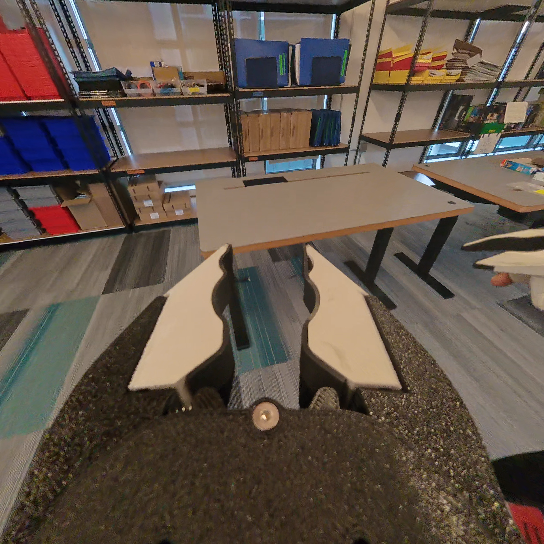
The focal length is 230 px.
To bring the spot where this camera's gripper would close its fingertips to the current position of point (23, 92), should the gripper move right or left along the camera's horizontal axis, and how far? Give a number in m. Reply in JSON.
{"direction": "left", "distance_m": 1.802}

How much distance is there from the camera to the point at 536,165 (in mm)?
1454

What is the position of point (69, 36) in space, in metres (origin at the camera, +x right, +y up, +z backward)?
(-1.698, 1.972, -1.915)

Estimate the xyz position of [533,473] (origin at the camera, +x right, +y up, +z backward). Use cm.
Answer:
(94.0, -72.4, -82.0)

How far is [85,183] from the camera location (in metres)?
2.173

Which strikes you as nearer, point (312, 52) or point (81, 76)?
point (81, 76)

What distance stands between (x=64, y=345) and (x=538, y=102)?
6109 millimetres

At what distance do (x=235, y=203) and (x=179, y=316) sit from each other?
1085 mm

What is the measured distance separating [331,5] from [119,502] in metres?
3.281

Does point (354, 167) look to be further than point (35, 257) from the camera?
No

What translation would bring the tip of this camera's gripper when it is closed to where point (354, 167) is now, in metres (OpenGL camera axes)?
(0.550, 0.678, -1.361)

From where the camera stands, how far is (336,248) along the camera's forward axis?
2192 millimetres

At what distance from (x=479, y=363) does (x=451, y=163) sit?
4.484ft

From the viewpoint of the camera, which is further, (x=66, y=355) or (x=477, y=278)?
(x=477, y=278)

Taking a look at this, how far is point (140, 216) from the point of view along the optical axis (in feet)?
8.034

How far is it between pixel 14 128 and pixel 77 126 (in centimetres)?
49.4

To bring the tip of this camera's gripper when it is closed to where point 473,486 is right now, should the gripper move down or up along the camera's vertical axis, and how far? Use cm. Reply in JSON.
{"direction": "down", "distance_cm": 5.7}

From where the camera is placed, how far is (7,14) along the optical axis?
1638 millimetres

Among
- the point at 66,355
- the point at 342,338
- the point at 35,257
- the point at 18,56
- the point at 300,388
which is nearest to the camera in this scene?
the point at 342,338

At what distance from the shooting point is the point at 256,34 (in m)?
2.216

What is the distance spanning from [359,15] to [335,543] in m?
3.629

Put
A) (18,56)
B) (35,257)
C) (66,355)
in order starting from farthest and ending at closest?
(35,257)
(18,56)
(66,355)

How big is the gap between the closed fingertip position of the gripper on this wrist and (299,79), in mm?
2577

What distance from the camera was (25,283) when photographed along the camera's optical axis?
73.68 inches

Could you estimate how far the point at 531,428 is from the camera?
1045 mm

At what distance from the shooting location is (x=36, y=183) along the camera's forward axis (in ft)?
6.553

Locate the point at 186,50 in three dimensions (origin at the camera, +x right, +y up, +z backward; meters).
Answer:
(-0.813, 2.110, -2.172)
